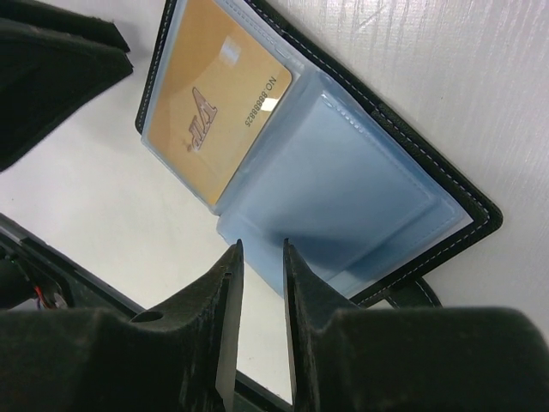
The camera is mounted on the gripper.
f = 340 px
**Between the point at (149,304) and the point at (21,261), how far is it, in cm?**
That's roughly 25.6 centimetres.

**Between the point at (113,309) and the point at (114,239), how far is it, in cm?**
That's roughly 11.7 centimetres.

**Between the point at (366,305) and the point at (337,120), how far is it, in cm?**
That's roughly 8.5 centimetres.

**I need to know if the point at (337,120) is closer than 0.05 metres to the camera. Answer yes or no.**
no

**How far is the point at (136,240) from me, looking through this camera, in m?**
Its depth is about 0.259 metres.

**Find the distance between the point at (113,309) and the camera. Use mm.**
Close to 355 millimetres.

